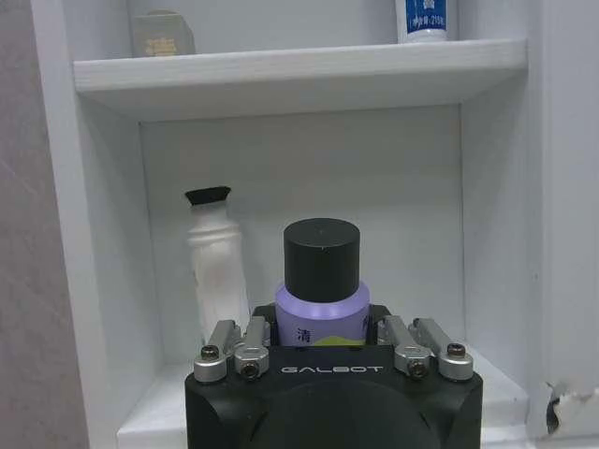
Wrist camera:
the surface at 16,47 depth (mm): 302
camera-to-surface at 471,129 distance (mm): 291
the surface at 345,18 vs the surface at 523,129 nearer camera: surface at 523,129
the surface at 77,427 distance from viewpoint (mm): 334
d(the surface at 36,233, the surface at 16,47) (mm): 155
the surface at 36,233 depth from viewpoint (mm): 318
the surface at 280,119 camera distance (mm): 306
the surface at 523,129 to the surface at 471,129 straight line (mm): 73
